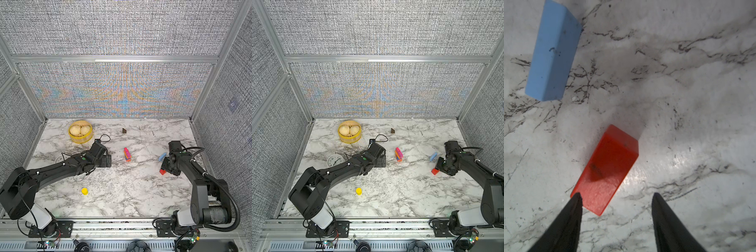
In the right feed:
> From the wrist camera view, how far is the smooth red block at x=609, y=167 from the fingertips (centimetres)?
2.1
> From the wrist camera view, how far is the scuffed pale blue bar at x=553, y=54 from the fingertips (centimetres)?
10.1
